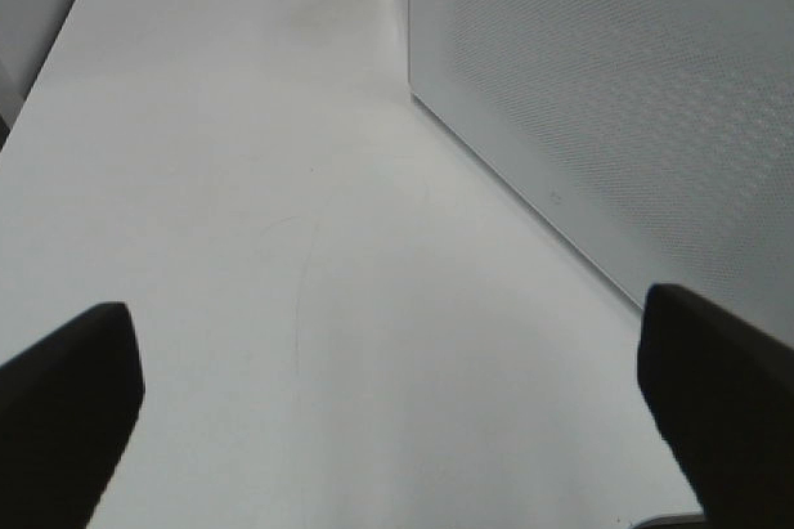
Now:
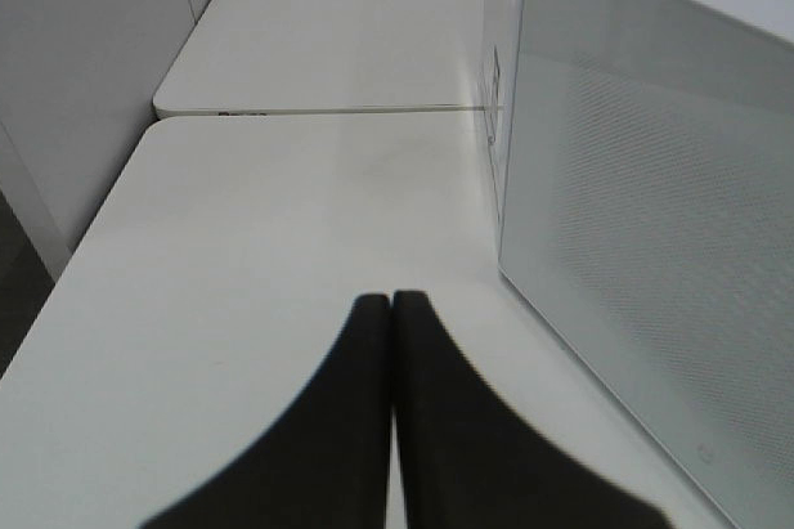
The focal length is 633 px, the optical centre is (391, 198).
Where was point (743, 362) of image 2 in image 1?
[575, 117]
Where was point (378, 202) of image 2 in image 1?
[305, 45]
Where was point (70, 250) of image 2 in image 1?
[22, 97]
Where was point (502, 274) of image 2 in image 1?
[412, 95]
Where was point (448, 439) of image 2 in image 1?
on the gripper
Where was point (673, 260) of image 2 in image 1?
[528, 46]
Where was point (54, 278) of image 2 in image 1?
[9, 125]
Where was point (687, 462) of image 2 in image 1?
[548, 215]
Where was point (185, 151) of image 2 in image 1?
[120, 8]
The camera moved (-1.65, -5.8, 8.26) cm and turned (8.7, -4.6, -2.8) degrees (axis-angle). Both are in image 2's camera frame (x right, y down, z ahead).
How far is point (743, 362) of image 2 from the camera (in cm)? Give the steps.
In image 1: (575, 117)
Lens distortion: small
Without the rotation = (575, 117) rotated by (-8.7, 4.6, 2.8) degrees = (632, 223)
Disparity in y = 223 - 362 = -139 px
Pixels from centre = 223 - 198 = 25 px
Depth = (focal length × move down - pixels from centre × move ahead) / disparity = (633 × (-5.8) - 25 × 8.26) / (-139) = (-3671.4 - 206.5) / (-139) = -3877.9 / (-139) = 27.9 cm
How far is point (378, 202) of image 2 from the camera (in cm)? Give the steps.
In image 1: (305, 45)
Lens distortion: small
Without the rotation = (305, 45) rotated by (-8.7, 4.6, 2.8) degrees = (363, 142)
Disparity in y = 142 - 202 = -60 px
Pixels from centre = 142 - 198 = -56 px
Depth = (focal length × move down - pixels from centre × move ahead) / disparity = (633 × (-5.8) - (-56) × 8.26) / (-60) = (-3671.4 - (-462.56)) / (-60) = -3208.84 / (-60) = 53.5 cm
